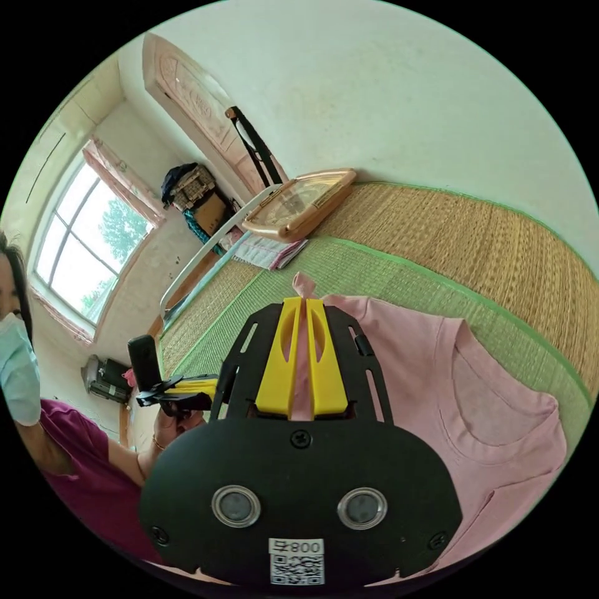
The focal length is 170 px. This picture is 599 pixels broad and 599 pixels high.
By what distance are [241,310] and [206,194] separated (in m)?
2.05

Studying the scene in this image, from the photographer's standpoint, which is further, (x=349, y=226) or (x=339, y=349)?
(x=349, y=226)

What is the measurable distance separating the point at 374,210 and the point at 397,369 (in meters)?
0.42

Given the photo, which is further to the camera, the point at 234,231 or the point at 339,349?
the point at 234,231

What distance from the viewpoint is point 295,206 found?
0.62 meters

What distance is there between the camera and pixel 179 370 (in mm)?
520

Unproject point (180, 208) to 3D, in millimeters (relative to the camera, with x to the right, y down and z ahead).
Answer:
(-1486, -1186, 1654)

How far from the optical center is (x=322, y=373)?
0.234ft

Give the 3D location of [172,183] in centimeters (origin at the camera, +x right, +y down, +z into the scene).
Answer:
(-142.0, -132.9, 133.1)

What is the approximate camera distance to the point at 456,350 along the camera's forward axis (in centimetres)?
18.8

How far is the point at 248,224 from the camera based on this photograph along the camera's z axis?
66.9cm

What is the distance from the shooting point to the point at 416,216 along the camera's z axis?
343 millimetres

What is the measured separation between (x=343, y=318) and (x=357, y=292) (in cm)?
25.3

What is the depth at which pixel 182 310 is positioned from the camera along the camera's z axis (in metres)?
0.76

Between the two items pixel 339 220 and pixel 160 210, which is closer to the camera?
pixel 339 220

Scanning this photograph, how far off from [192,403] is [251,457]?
19.2 centimetres

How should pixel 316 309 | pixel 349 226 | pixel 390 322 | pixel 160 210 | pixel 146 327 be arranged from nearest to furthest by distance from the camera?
pixel 316 309 → pixel 390 322 → pixel 349 226 → pixel 160 210 → pixel 146 327

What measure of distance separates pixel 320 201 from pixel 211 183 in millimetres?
1981

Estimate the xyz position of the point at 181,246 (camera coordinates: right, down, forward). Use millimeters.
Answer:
(-2085, -1021, 2536)

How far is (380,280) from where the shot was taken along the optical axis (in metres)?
0.32

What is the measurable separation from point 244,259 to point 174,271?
9.570 feet

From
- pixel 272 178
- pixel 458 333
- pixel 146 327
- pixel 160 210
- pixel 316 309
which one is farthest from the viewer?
pixel 146 327

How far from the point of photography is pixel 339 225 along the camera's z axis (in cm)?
47.5
